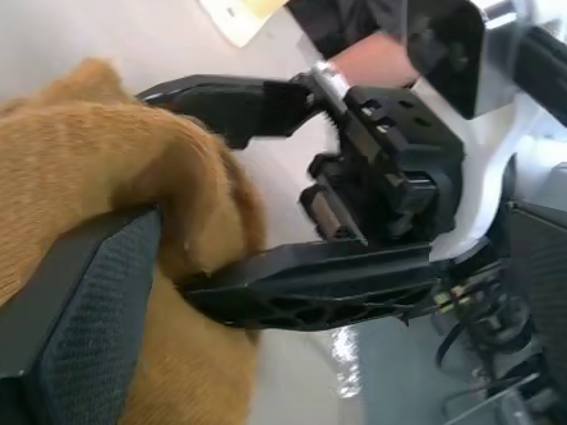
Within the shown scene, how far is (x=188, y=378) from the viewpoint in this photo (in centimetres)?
10.9

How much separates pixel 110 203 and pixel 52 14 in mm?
112

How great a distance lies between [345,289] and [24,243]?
82 mm

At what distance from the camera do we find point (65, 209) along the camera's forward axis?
0.088m

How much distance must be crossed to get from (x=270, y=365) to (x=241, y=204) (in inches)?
2.69

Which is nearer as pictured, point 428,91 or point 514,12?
point 514,12

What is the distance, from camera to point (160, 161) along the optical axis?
10.0 cm

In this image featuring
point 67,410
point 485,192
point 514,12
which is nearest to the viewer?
point 67,410

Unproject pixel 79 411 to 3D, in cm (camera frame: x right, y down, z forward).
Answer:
(-2.6, 2.6, 6.6)

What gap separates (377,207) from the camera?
16.5 cm

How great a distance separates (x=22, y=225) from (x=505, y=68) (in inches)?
4.86

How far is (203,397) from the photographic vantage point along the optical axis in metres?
0.111

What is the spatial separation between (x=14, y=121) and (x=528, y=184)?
0.183m

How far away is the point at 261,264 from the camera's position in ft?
0.430

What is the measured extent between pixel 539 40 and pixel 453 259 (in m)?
0.081

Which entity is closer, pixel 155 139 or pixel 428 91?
pixel 155 139

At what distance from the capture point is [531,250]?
0.293ft

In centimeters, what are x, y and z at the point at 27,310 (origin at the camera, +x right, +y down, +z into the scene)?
(-3.2, 1.2, 6.4)

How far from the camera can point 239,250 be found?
0.136 metres

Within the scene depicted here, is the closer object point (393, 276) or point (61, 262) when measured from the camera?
point (61, 262)

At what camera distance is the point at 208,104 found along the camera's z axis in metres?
0.171

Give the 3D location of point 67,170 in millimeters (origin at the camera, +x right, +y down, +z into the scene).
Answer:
(-37, -7, 87)

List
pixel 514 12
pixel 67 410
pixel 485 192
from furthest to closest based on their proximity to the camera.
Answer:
1. pixel 485 192
2. pixel 514 12
3. pixel 67 410
